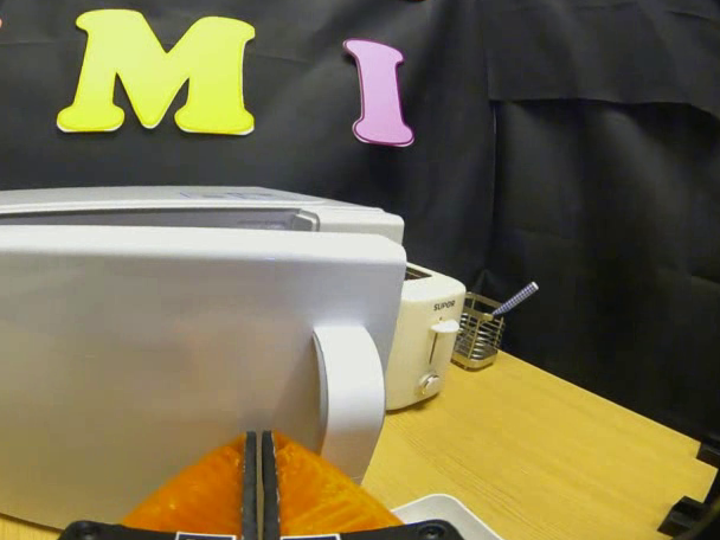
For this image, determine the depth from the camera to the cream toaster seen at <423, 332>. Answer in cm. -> approximately 36.4cm
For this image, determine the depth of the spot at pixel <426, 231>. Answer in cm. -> approximately 89.3cm
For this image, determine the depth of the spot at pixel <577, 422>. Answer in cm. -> approximately 39.1cm
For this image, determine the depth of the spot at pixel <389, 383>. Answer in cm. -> approximately 37.3cm
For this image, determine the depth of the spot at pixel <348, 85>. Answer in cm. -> approximately 69.9cm
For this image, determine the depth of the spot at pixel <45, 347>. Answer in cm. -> approximately 9.3cm
